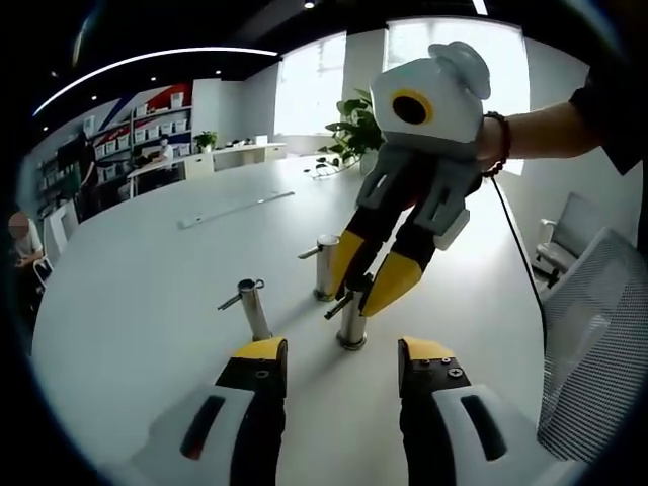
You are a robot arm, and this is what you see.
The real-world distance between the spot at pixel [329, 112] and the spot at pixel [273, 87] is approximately 1.78 m.
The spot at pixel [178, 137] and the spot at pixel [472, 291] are 5.66 m apart.
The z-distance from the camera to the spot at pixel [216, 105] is 3.84 m.
